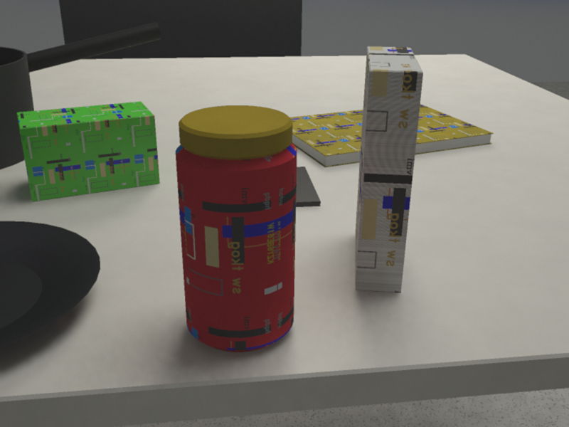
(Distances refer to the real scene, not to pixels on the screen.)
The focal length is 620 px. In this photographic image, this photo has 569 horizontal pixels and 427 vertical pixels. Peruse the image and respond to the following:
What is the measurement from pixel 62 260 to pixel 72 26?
151.2 cm

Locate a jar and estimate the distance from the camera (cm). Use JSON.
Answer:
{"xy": [237, 225], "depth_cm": 36.0}

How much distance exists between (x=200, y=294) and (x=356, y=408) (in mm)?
1321

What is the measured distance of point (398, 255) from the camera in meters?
0.461

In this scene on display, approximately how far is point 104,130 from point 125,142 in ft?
0.081

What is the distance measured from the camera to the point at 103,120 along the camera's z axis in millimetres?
626

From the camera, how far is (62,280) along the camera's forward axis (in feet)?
1.531

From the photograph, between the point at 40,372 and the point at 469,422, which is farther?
the point at 469,422

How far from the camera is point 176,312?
0.447 meters

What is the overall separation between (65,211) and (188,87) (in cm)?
54.6

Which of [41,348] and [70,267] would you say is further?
[70,267]

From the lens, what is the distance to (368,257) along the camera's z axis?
464 millimetres

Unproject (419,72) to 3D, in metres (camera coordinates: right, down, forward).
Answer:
(0.089, -0.092, 0.405)

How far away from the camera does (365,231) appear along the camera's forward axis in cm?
45.6

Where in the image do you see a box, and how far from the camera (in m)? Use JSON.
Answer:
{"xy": [386, 166], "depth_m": 0.433}

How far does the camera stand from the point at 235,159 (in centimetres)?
34.9

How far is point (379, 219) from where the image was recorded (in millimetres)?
450

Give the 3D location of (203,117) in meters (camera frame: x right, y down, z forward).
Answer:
(-0.050, -0.059, 0.375)

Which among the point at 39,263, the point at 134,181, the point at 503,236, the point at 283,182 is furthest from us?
the point at 134,181
